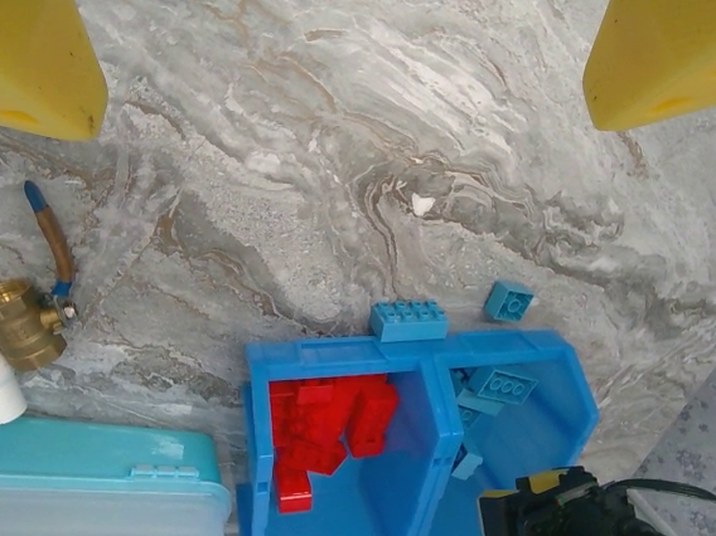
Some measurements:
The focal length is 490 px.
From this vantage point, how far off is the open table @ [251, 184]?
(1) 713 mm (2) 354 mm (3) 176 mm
(2)
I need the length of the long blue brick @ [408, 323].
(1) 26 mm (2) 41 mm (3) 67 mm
(3)
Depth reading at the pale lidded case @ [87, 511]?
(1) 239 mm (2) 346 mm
(2)
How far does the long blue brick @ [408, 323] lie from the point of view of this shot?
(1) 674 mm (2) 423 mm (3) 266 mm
(2)
